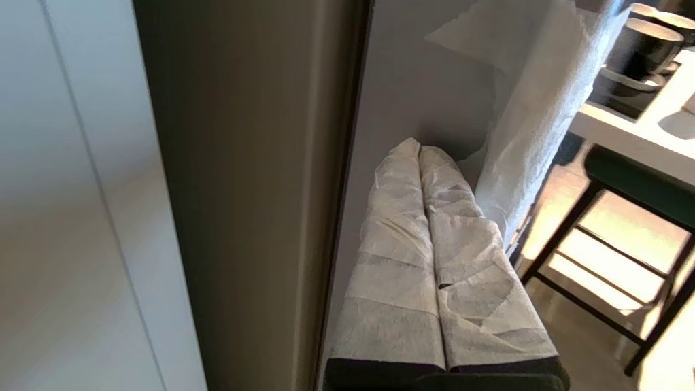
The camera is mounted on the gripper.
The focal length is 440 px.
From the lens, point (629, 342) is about 1.38 meters away.
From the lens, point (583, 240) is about 1.73 meters away.
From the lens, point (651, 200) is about 0.97 meters away.
